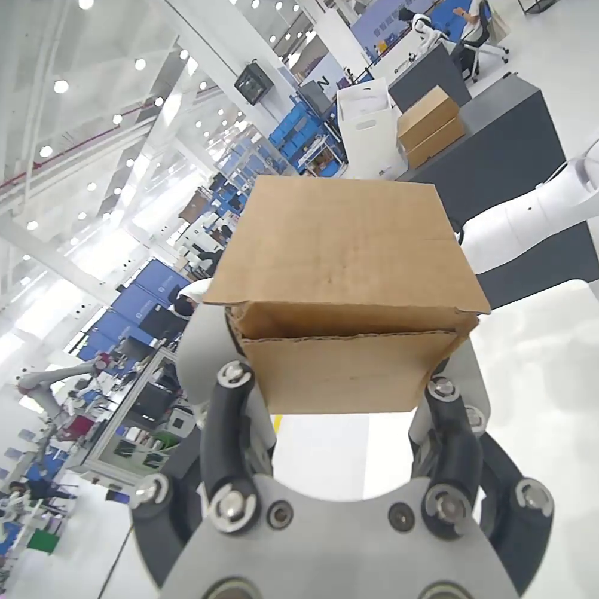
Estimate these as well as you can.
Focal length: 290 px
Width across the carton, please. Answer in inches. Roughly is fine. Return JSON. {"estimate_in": 3}
